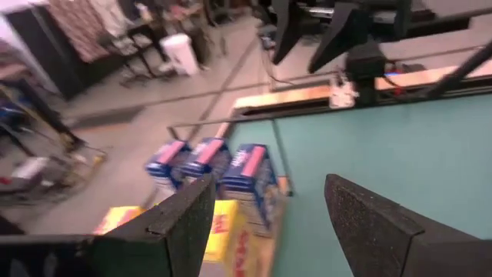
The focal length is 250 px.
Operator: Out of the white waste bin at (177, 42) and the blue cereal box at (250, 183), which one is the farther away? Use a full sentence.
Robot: Ranking the white waste bin at (177, 42) and the blue cereal box at (250, 183) by depth, the farther comes out as the white waste bin.
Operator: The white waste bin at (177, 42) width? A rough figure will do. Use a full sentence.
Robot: For the white waste bin at (177, 42), the width is 40 cm.
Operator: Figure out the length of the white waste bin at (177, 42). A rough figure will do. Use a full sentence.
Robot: Lengthwise, the white waste bin at (177, 42) comes in at around 67 cm.
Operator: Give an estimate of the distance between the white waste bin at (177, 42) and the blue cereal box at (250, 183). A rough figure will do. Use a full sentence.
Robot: A straight line from the white waste bin at (177, 42) to the blue cereal box at (250, 183) would be 418 cm long.
